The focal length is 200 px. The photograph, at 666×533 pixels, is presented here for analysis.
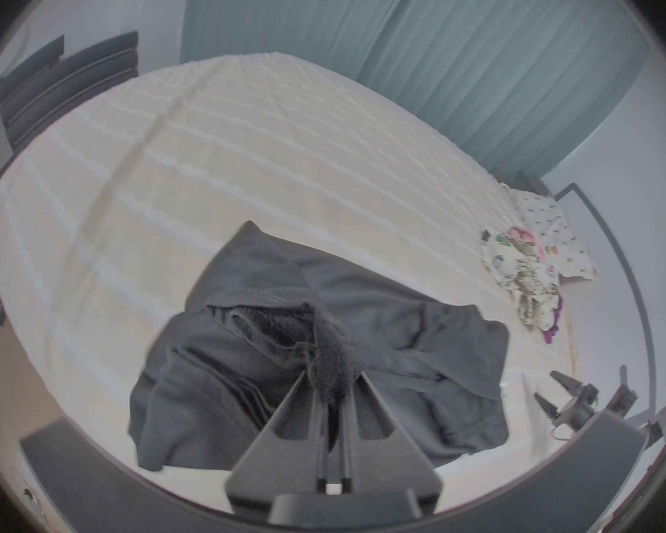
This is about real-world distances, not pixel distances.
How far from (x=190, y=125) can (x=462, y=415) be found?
56.9 centimetres

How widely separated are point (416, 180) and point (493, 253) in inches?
10.00

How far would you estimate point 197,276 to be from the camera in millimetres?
157

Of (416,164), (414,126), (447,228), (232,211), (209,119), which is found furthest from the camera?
(414,126)

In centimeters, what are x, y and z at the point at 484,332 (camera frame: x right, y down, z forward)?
(22.2, 9.8, 23.5)

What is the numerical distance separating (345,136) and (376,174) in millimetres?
127

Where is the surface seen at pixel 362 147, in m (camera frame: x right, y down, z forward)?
(0.066, -0.260, 0.383)

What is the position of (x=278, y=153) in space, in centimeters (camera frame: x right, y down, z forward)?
(-8.6, -17.8, 27.3)

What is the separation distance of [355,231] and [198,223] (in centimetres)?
18.9

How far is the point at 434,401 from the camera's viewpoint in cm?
16.8

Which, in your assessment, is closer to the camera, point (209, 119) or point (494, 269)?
point (209, 119)

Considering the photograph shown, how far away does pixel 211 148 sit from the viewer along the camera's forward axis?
0.23 m

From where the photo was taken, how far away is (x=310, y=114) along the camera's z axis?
1.248 ft

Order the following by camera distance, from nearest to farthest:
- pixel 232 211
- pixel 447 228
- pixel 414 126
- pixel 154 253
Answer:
pixel 154 253
pixel 232 211
pixel 447 228
pixel 414 126

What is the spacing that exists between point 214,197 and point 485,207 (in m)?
0.78

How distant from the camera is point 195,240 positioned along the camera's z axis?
17.0 centimetres

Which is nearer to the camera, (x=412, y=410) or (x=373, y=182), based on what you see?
(x=412, y=410)

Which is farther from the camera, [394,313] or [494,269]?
[494,269]

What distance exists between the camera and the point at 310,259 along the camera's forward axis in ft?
0.64

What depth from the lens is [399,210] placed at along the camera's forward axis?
32.0 centimetres

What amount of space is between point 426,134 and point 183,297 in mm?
1003

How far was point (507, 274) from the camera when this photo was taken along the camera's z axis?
34.8 centimetres

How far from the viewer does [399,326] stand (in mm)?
197
